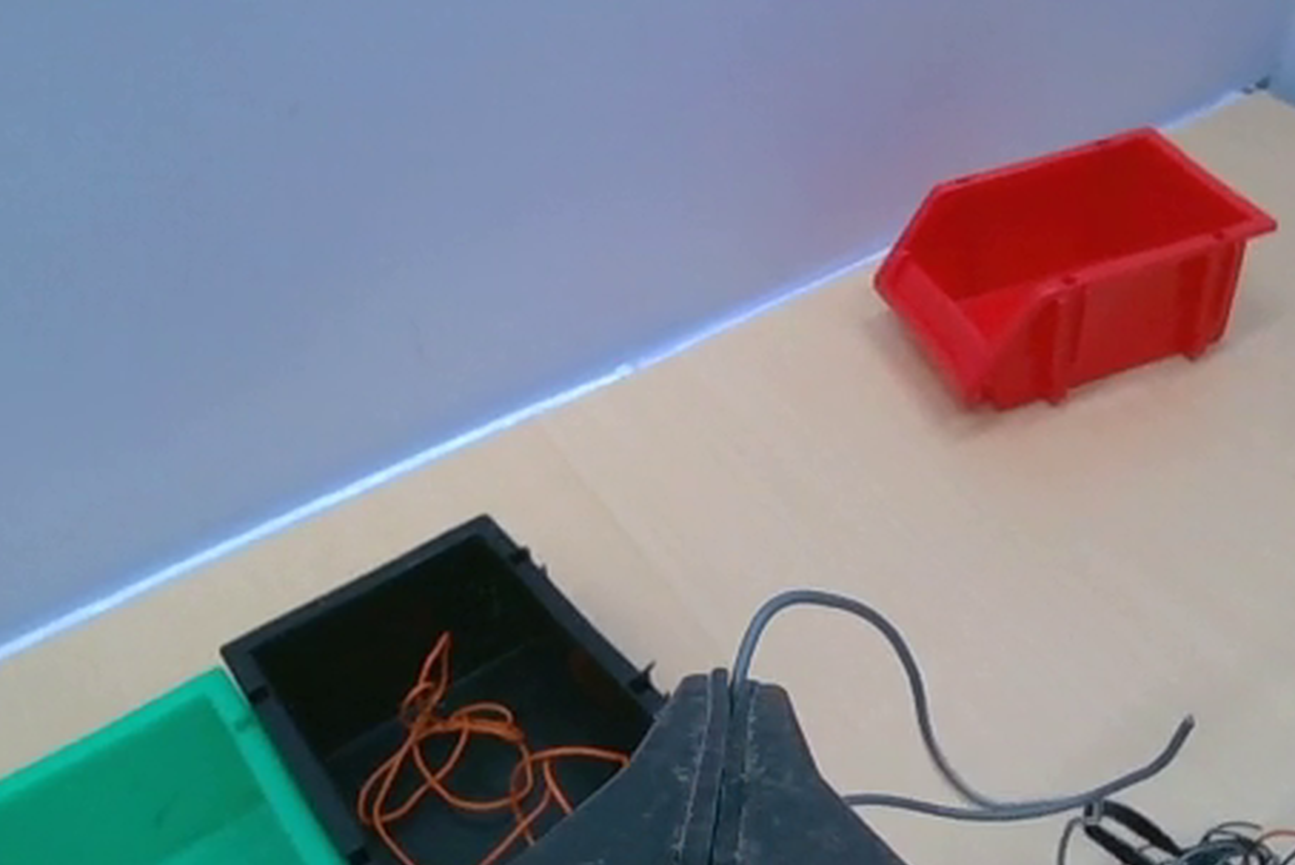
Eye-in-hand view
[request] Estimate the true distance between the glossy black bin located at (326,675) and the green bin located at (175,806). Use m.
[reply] Estimated: 0.077m.
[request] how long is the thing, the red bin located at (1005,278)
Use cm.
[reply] I'd say 19.6cm.
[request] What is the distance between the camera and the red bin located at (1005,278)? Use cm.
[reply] The camera is 67.7cm from the red bin located at (1005,278).
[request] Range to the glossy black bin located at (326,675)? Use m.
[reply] Approximately 0.457m.
